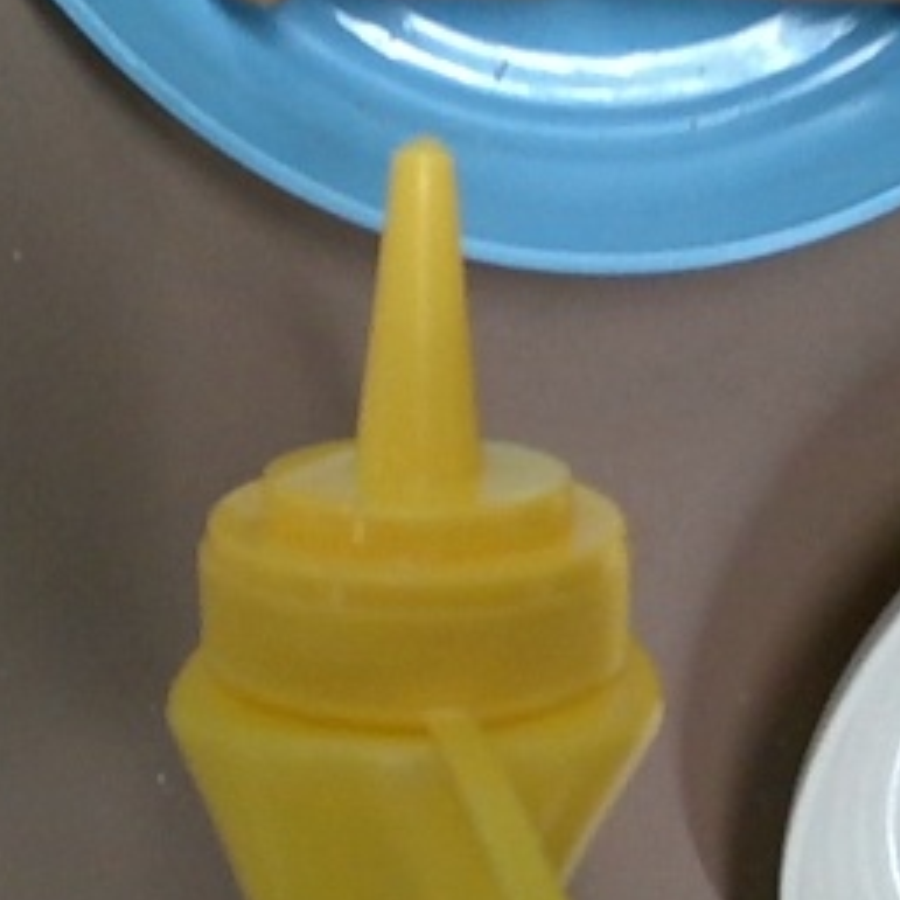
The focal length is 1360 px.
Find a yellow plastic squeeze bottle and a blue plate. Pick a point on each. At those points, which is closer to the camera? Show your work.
Yellow plastic squeeze bottle: at (411, 572), depth ~ 11.6 cm
Blue plate: at (635, 127), depth ~ 21.3 cm
Compare the depths: 11.6 < 21.3
Closer: yellow plastic squeeze bottle
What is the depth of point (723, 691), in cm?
26.5
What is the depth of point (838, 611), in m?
0.26
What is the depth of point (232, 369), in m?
0.23
